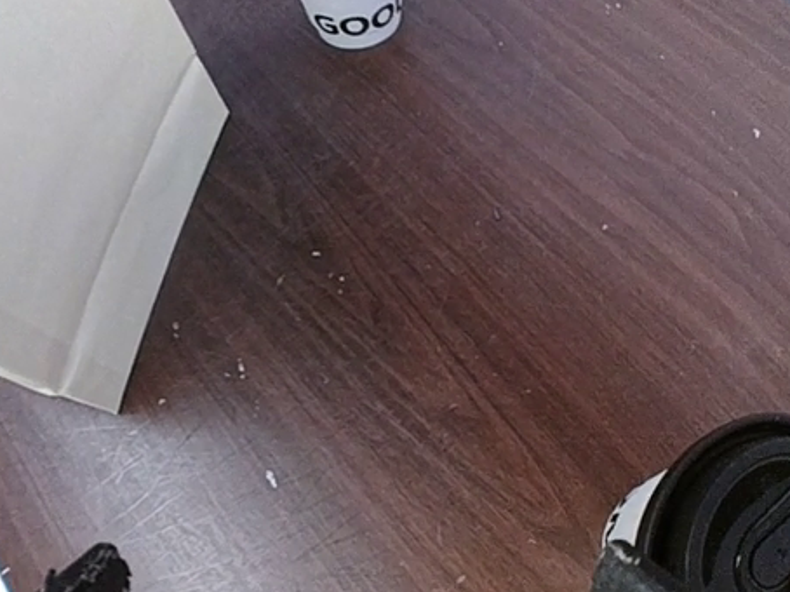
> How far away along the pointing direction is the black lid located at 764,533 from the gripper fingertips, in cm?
2.7 centimetres
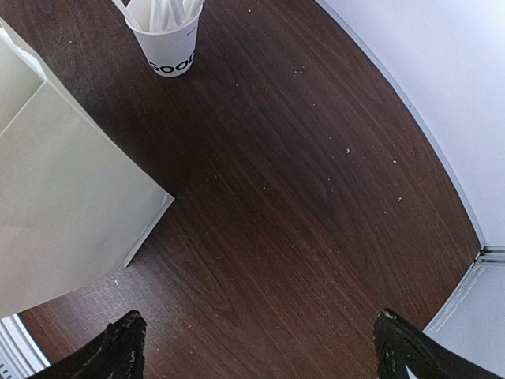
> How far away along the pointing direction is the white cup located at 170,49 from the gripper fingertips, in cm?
24.9 centimetres
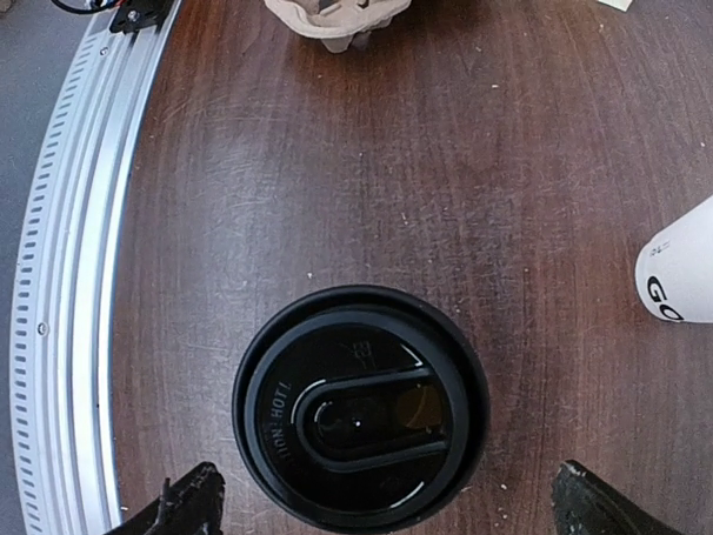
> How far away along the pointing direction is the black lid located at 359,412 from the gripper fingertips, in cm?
3.0 centimetres
